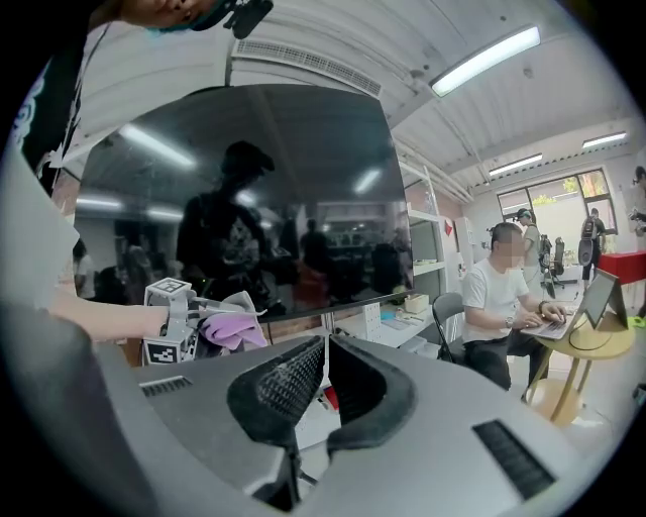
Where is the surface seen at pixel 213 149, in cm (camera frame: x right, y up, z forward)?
(-27.3, 26.7, 26.7)

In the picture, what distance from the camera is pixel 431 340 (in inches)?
51.65

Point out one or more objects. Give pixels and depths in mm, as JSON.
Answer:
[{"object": "cloth", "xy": [231, 328], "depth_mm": 211}]

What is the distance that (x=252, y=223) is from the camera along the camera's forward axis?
0.983ft

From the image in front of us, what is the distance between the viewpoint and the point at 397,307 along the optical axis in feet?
4.700

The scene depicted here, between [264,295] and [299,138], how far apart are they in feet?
1.261

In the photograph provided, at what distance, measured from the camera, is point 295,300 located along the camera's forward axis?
326 mm

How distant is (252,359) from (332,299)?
0.288 meters

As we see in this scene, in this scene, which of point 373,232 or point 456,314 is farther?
point 456,314

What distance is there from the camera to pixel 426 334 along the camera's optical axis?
135.5 cm

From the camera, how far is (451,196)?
2999 millimetres

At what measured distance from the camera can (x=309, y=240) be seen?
1.084 ft

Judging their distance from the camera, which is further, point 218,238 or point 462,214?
point 462,214

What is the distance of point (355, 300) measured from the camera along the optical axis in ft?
1.186

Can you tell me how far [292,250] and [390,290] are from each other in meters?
0.270

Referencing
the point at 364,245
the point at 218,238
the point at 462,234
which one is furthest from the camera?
the point at 462,234

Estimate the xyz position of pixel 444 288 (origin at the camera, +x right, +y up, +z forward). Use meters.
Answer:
(1.125, -0.262, 1.244)

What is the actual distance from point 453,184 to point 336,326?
367.2 cm
